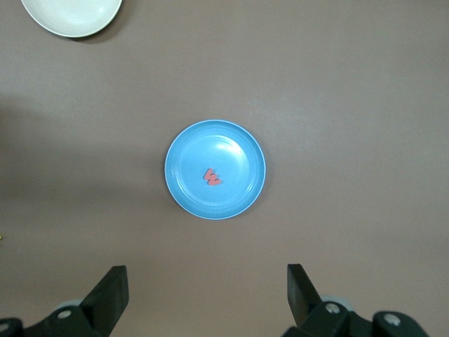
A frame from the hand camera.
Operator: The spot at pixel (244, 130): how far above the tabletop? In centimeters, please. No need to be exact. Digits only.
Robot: 3
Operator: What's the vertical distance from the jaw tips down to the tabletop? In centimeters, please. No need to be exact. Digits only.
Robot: 40
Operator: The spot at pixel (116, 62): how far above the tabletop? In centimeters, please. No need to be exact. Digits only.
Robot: 0
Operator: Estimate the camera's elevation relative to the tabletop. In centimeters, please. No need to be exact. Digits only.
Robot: 55
